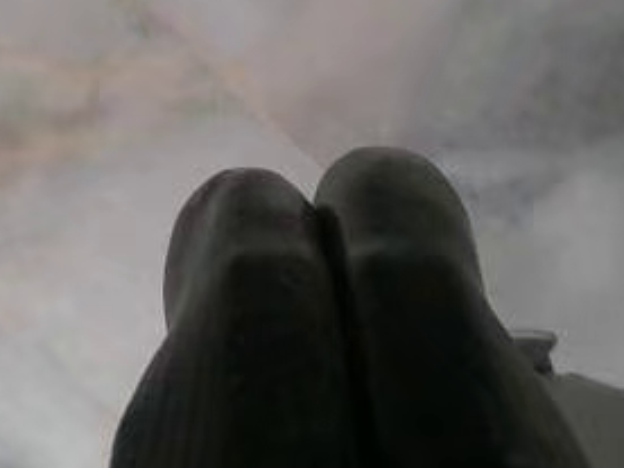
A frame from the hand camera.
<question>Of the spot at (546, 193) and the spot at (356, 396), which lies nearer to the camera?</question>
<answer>The spot at (356, 396)</answer>
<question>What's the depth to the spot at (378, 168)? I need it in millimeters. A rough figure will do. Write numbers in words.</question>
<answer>Ninety millimetres</answer>
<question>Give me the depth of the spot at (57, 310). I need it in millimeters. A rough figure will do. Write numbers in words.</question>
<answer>Six hundred fifty-eight millimetres</answer>
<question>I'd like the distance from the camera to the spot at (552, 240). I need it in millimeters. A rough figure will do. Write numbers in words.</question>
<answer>Six hundred sixty-two millimetres</answer>
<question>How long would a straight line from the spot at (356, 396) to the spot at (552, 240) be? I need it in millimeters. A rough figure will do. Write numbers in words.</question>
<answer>Six hundred nineteen millimetres</answer>
